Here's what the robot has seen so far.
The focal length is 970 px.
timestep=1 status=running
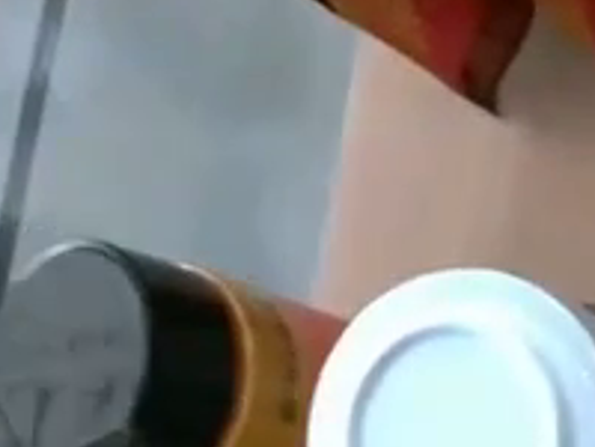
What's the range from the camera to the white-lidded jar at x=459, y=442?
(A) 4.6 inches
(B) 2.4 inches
(A) 4.6 inches
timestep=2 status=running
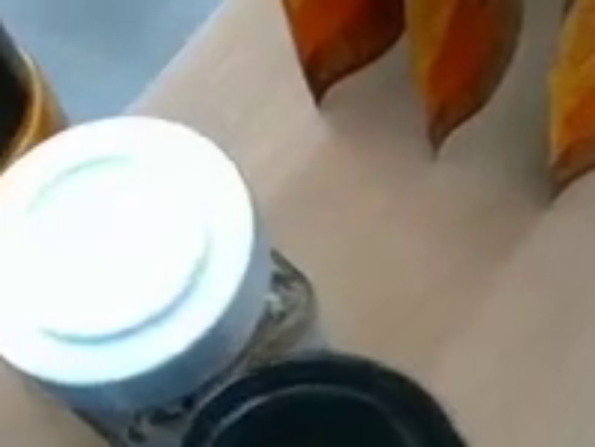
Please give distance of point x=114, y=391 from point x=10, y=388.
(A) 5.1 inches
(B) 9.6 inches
(A) 5.1 inches
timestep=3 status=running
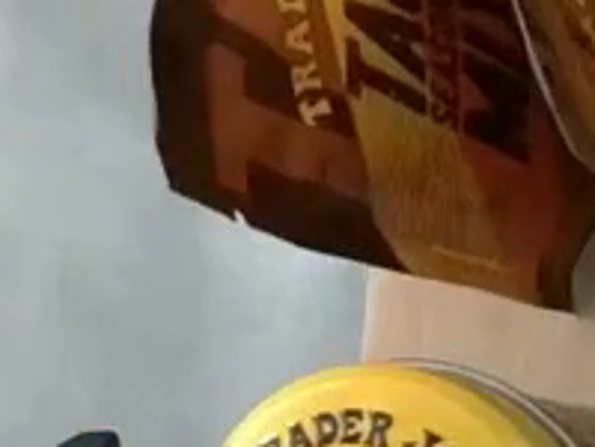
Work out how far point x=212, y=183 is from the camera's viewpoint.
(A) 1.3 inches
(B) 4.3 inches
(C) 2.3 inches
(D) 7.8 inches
(B) 4.3 inches
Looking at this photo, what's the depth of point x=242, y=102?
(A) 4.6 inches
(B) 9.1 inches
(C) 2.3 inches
(A) 4.6 inches
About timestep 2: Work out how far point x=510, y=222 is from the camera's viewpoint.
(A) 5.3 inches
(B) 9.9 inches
(B) 9.9 inches
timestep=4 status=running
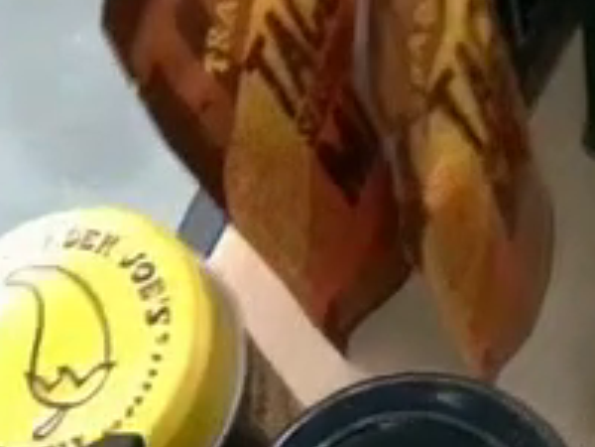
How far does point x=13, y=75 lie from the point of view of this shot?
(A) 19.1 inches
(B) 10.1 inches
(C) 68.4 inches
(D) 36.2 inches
(C) 68.4 inches
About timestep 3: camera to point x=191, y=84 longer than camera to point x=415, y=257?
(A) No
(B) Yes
(A) No
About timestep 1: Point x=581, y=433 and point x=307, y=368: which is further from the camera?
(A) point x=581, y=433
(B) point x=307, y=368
(B) point x=307, y=368
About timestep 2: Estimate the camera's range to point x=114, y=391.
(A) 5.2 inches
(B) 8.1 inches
(A) 5.2 inches
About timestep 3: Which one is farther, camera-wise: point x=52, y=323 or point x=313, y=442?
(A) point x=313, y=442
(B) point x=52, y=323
(B) point x=52, y=323
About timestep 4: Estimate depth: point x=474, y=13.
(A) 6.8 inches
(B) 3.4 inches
(A) 6.8 inches
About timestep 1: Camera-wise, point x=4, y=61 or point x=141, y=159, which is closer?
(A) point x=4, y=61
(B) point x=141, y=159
(B) point x=141, y=159
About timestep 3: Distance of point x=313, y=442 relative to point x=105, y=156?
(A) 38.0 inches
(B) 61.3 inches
(B) 61.3 inches
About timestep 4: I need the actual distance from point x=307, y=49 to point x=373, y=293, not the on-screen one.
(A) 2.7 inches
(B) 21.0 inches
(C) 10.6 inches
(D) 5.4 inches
(A) 2.7 inches
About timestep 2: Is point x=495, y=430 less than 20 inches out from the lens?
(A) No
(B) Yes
(B) Yes
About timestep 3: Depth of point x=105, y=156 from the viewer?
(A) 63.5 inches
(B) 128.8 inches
(A) 63.5 inches
